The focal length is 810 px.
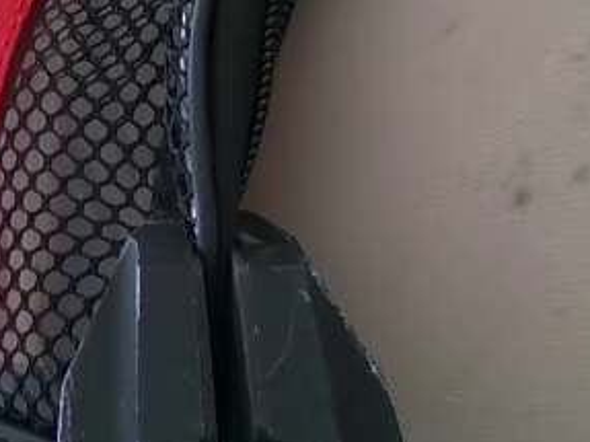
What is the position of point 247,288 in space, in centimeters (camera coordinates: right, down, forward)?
(-0.6, 0.8, 9.8)

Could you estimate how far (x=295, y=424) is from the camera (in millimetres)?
81

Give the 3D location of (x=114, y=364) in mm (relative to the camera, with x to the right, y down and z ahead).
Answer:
(-20, 16, 87)

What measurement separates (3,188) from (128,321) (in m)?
0.045

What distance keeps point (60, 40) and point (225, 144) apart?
3.5cm

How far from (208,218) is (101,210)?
21 mm

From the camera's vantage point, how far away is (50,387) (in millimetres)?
119

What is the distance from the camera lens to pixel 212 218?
109 mm

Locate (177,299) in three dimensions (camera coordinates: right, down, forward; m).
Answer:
(-0.014, 0.009, 0.096)

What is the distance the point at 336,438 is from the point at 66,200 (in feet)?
0.199

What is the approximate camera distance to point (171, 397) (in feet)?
0.269

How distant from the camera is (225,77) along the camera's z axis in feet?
0.373

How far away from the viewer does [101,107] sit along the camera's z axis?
12.2cm

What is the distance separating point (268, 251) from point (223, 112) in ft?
0.071

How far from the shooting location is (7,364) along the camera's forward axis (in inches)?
4.79

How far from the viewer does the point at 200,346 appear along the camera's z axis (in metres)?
0.089

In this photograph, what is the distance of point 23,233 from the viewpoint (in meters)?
0.122
